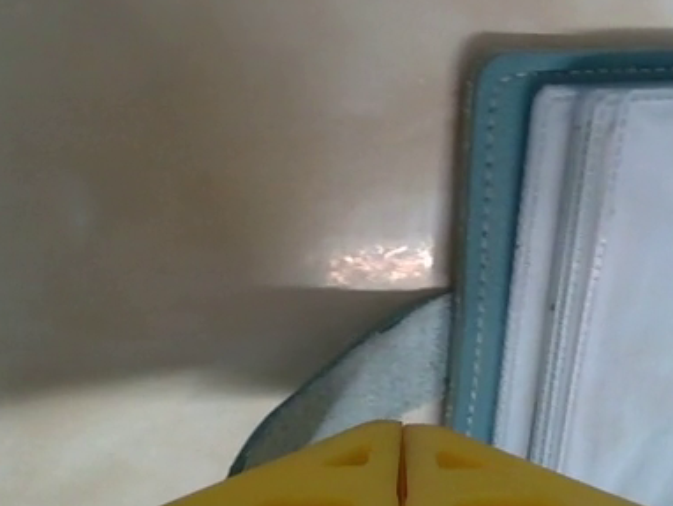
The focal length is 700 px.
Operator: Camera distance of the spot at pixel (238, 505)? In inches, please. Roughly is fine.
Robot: 3 in
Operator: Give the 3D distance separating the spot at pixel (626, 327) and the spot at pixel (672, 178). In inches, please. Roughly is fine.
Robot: 1 in
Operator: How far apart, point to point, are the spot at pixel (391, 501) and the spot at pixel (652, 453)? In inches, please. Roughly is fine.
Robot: 4 in
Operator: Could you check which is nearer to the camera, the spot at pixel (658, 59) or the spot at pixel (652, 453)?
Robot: the spot at pixel (658, 59)
